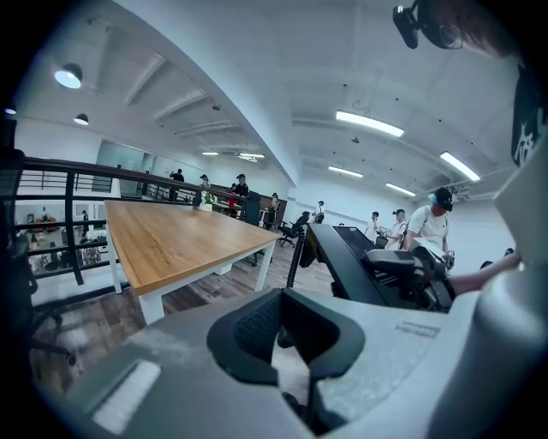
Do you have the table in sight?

Yes

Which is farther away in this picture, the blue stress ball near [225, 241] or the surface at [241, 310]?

I'd need a view that shows the blue stress ball, and this one doesn't.

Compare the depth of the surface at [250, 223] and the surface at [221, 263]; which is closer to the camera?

Closer: the surface at [221, 263]

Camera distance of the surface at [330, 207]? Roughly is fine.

It's 16 ft away.

